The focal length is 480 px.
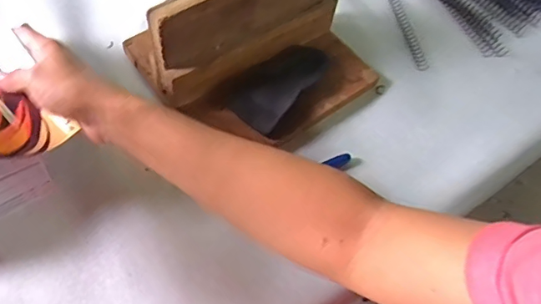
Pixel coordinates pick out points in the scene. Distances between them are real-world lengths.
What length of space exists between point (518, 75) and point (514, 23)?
7.8cm

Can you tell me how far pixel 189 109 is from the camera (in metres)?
0.478

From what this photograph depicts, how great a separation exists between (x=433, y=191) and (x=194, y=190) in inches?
10.25

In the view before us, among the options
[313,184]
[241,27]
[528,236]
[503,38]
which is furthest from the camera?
[503,38]

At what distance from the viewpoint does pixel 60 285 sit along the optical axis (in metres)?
0.404

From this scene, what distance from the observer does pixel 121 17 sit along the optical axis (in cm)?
54.8

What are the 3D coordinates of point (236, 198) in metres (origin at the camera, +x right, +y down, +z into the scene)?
(-0.026, 0.033, 0.351)

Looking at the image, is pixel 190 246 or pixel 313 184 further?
pixel 190 246

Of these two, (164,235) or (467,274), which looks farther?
(164,235)

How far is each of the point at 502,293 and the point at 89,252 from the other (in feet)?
1.045

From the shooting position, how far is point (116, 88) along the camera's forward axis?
347 mm

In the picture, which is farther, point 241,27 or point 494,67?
point 494,67

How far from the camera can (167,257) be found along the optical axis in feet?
1.387

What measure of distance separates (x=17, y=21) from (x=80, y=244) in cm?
29.7

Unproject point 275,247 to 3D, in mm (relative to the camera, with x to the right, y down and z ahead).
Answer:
(3, 69, 357)

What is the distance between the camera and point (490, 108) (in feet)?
1.797

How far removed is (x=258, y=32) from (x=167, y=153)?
0.192 m

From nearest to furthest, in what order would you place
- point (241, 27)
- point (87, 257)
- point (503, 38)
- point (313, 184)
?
point (313, 184) < point (87, 257) < point (241, 27) < point (503, 38)

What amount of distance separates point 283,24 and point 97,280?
0.306 m

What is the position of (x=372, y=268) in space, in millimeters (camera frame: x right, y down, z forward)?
(64, 75, 326)

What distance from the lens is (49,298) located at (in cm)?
39.6

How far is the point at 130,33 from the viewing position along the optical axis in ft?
1.759

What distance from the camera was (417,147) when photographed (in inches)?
20.36
